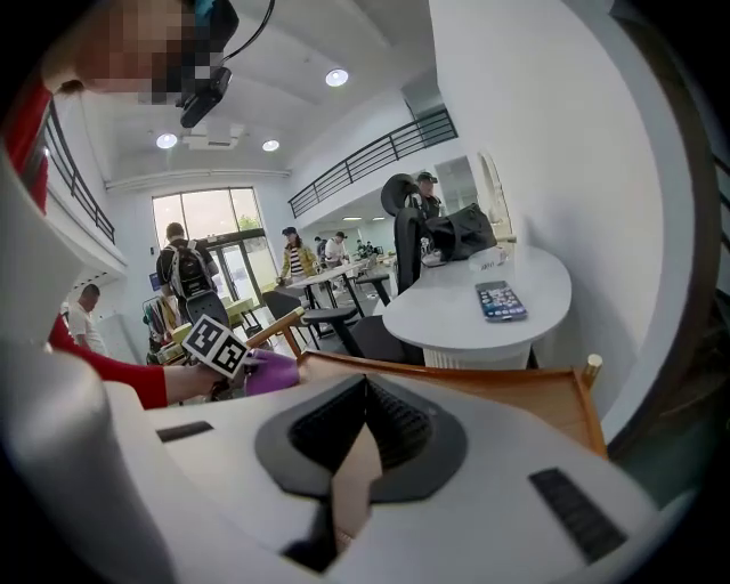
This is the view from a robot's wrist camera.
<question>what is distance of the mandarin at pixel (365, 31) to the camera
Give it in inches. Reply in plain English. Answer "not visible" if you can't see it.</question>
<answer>not visible</answer>
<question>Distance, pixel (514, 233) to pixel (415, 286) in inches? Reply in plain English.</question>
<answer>About 44.2 in.</answer>
